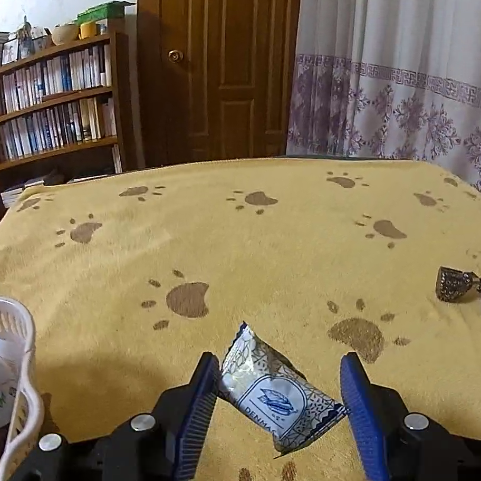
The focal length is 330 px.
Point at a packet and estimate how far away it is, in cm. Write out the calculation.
Position in the image: (258, 382)
Edge pixels: (251, 419), (295, 367)
Apparent span = sqrt((295 - 251)^2 + (419 - 367)^2) = 68 px
Physical span ≈ 2.3 cm
Distance from the camera = focal length * physical span / apparent span = 330 * 2.3 / 68 = 11.2 cm
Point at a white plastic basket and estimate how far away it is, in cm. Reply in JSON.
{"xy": [3, 318], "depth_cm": 15.1}
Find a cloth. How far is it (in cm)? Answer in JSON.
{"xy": [135, 273], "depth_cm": 28.3}
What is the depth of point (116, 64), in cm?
110.7
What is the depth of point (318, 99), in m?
1.254
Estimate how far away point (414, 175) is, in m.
0.538
